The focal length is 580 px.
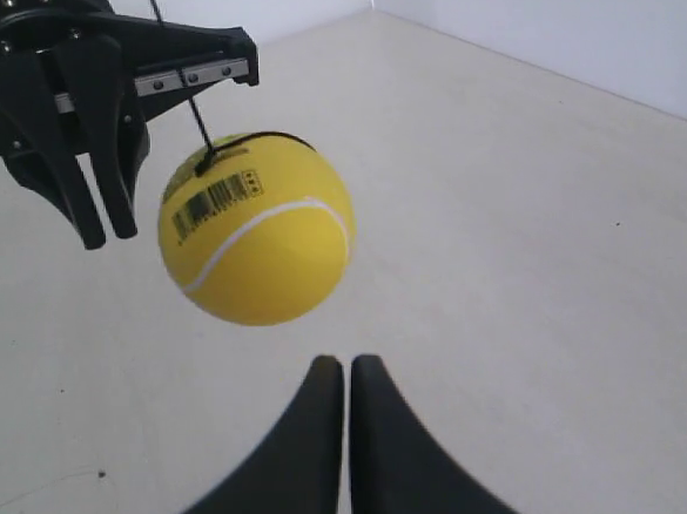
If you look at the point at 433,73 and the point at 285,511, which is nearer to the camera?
the point at 285,511

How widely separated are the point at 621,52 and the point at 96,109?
1.512 feet

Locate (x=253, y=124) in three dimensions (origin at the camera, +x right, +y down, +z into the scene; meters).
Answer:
(-0.103, -0.151, 0.660)

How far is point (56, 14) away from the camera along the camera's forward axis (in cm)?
20.4

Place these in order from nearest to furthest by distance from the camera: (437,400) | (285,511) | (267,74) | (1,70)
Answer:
(285,511) → (1,70) → (437,400) → (267,74)

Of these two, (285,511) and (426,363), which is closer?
(285,511)

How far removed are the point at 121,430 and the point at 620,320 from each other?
0.930ft

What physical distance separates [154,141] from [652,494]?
1.986 ft

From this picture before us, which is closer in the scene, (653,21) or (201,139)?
(653,21)

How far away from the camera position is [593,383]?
0.951 feet

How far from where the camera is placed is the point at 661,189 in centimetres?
40.4

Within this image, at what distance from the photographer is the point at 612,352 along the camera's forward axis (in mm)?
302

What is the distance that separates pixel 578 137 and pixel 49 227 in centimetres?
48.5

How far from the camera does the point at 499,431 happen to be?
279 mm

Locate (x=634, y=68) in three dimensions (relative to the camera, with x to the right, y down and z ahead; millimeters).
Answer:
(252, -163, 496)

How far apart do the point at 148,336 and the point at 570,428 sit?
0.267 m

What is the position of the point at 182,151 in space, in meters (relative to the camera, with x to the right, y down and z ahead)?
(-0.176, -0.115, 0.636)

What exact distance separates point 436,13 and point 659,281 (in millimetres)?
546

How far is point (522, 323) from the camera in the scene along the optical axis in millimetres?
331

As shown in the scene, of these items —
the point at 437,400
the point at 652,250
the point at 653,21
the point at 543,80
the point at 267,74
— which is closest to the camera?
the point at 437,400

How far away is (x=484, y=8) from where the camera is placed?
662mm

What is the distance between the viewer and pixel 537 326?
327mm

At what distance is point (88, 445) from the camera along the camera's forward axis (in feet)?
1.080
